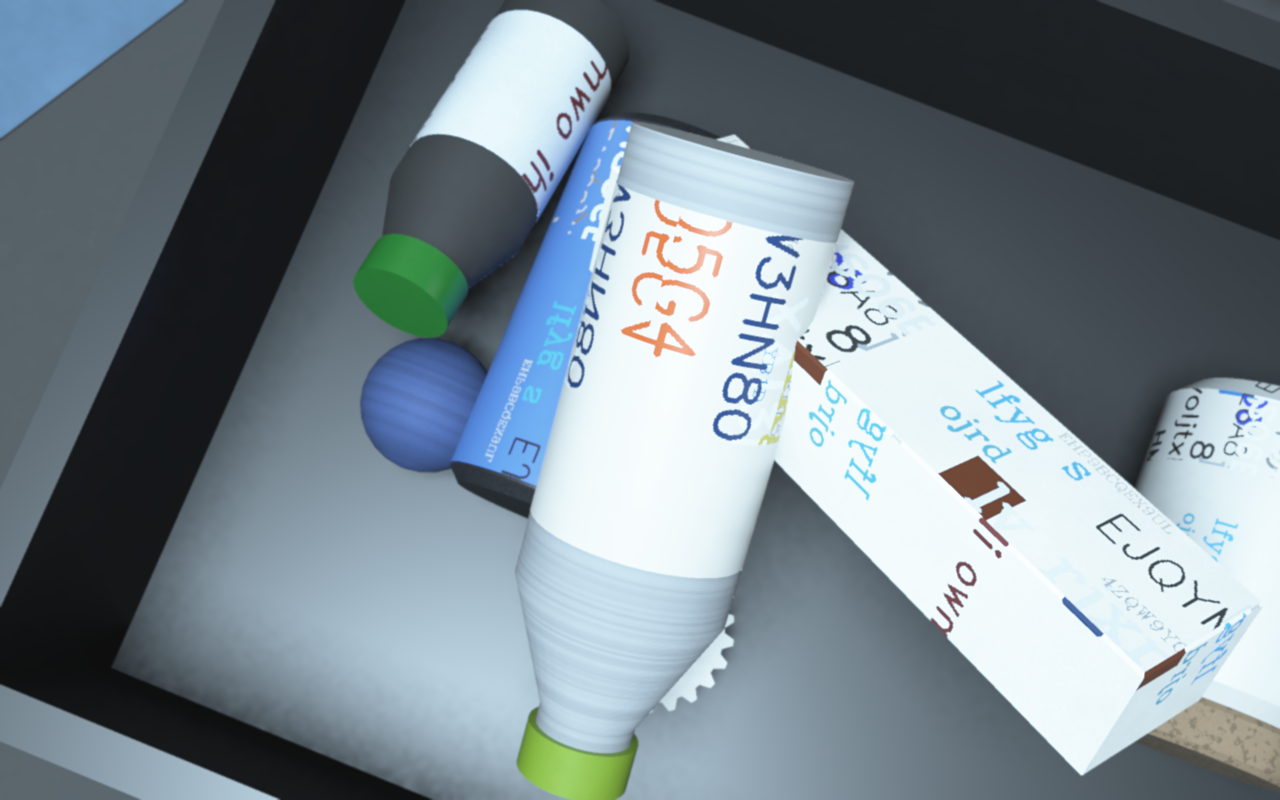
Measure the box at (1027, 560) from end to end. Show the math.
Real size ≈ 12.2 cm
Endpoints: (794, 353), (1190, 705)
Size in pixels = sqrt((1190 - 794)^2 + (705 - 353)^2) = 530 px
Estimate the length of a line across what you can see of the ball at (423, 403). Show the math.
Real size ≈ 3.4 cm
Endpoints: (365, 381), (467, 420)
Size in pixels = sqrt((467 - 365)^2 + (420 - 381)^2) = 109 px
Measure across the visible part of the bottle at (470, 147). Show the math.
Real size ≈ 4.2 cm
Endpoints: (426, 121), (550, 196)
Size in pixels = sqrt((550 - 426)^2 + (196 - 121)^2) = 145 px
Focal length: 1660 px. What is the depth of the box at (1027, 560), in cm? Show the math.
Distance from the camera = focal length * real size / size in pixels = 1660 * 12.2 / 530 = 38.2 cm
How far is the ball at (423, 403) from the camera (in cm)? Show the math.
Distance from the camera = focal length * real size / size in pixels = 1660 * 3.4 / 109 = 51.8 cm
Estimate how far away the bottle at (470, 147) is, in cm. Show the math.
Distance from the camera = focal length * real size / size in pixels = 1660 * 4.2 / 145 = 48.1 cm
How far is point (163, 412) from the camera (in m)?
0.49
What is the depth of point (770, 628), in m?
0.54
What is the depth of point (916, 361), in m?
0.40
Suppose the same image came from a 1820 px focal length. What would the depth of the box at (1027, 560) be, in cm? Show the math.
Distance from the camera = focal length * real size / size in pixels = 1820 * 12.2 / 530 = 41.9 cm
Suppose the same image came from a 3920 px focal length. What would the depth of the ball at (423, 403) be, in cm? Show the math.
Distance from the camera = focal length * real size / size in pixels = 3920 * 3.4 / 109 = 122.3 cm
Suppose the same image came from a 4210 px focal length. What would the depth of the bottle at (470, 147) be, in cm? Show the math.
Distance from the camera = focal length * real size / size in pixels = 4210 * 4.2 / 145 = 121.9 cm
